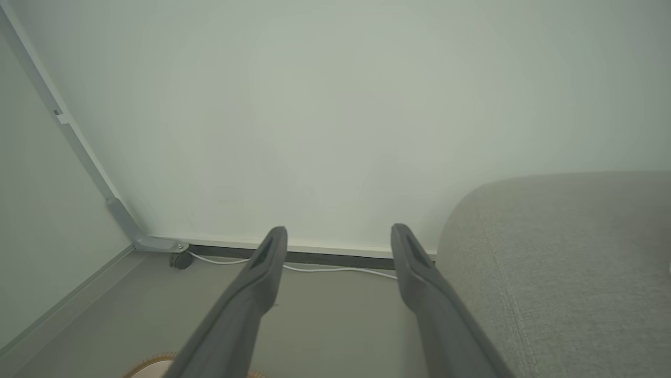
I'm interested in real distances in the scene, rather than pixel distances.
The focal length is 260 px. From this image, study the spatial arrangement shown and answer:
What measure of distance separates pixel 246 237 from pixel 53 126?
22.85 inches

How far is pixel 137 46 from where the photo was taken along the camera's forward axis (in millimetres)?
541

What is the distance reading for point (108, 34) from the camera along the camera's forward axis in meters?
0.54

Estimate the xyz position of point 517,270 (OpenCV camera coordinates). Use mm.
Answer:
(163, 55, 231)

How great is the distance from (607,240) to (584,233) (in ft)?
0.06

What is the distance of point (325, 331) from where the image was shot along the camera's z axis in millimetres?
586

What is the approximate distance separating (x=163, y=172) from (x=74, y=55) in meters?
0.33

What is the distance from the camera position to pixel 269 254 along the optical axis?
0.09 m

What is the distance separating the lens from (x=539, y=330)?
183 millimetres

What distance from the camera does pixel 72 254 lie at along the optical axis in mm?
710

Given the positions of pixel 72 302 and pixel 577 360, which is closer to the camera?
pixel 577 360

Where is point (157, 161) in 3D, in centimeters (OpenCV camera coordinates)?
(-49.6, -13.2, 71.3)

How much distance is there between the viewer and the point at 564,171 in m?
0.48

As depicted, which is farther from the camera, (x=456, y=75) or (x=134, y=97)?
(x=134, y=97)

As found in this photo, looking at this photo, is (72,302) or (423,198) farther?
(72,302)

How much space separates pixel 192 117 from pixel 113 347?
0.60m

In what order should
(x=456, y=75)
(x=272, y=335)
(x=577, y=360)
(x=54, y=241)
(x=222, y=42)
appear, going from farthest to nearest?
(x=54, y=241)
(x=272, y=335)
(x=222, y=42)
(x=456, y=75)
(x=577, y=360)

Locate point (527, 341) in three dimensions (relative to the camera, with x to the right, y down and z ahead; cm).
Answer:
(13.8, 9.5, 18.2)

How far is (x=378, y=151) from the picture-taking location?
1.792ft

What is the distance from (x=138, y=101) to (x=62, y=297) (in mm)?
583

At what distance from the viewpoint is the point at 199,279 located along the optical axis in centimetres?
78.9

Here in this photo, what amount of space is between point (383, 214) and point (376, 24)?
0.39m

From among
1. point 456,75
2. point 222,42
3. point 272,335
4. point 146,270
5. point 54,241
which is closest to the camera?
point 456,75
